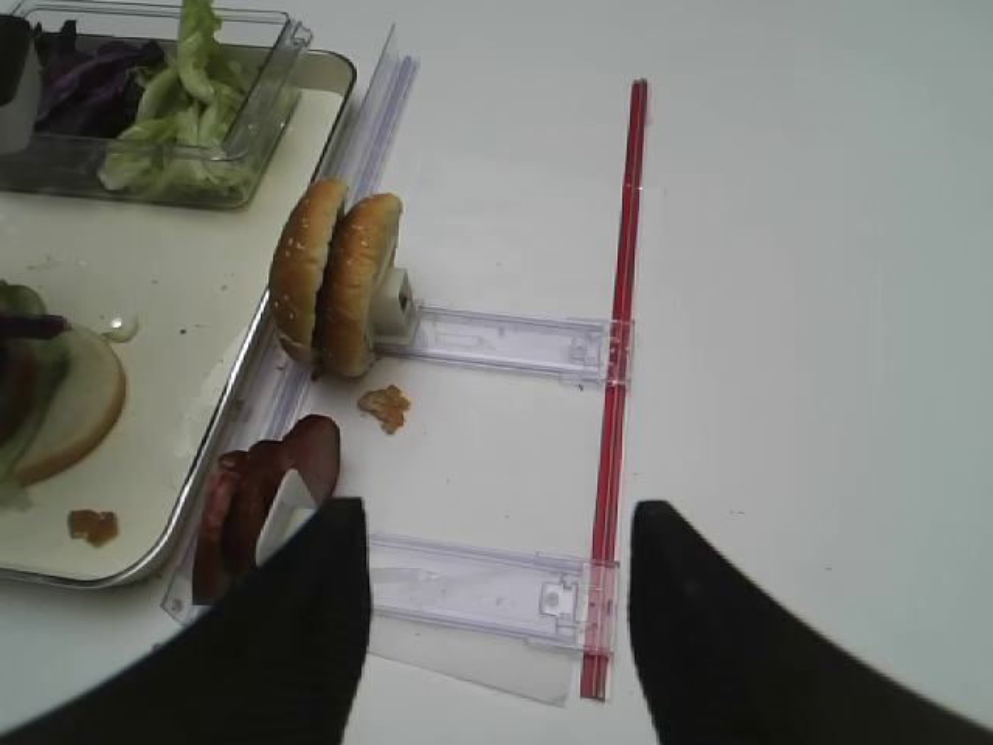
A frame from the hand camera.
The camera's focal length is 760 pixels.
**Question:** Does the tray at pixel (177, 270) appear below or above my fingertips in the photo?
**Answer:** above

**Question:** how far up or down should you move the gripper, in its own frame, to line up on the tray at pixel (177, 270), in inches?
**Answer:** down 1.6 in

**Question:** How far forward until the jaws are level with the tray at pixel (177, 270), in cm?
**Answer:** 30.8 cm

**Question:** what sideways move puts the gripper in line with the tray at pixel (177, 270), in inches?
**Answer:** left 6.9 in

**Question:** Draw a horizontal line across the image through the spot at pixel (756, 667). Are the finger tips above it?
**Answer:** yes

